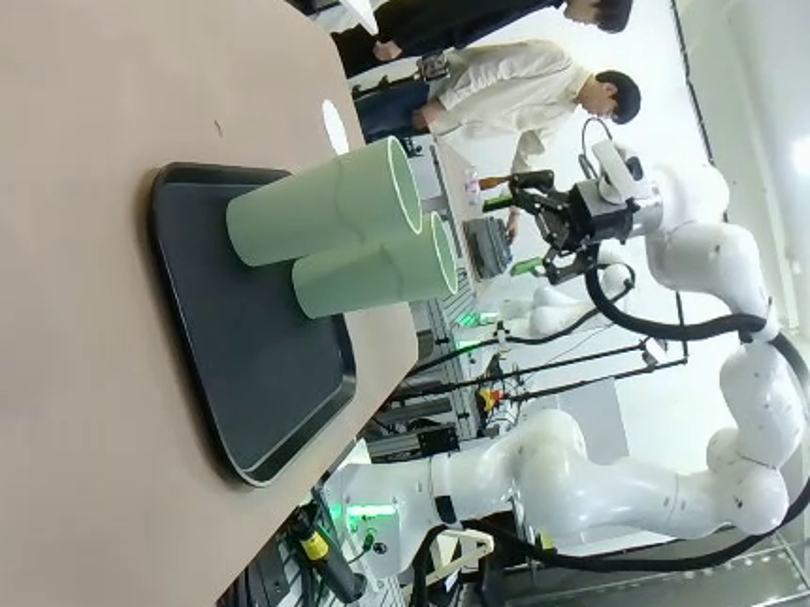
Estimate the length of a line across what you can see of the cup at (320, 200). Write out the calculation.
True span: about 7.2 cm
Edge pixels: (312, 167), (332, 250)
Apparent span = sqrt((332 - 312)^2 + (250 - 167)^2) = 85 px
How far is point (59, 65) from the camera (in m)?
0.377
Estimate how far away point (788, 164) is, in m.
3.154
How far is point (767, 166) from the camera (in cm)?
336.9
